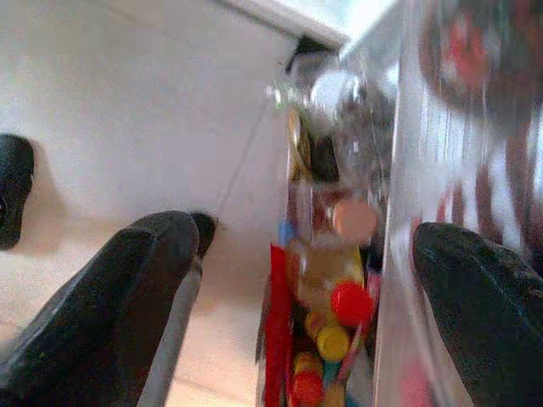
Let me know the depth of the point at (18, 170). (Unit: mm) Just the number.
576
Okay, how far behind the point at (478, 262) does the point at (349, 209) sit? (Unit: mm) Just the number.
256
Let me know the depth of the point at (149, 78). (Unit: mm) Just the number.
608
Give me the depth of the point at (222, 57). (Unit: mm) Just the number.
618
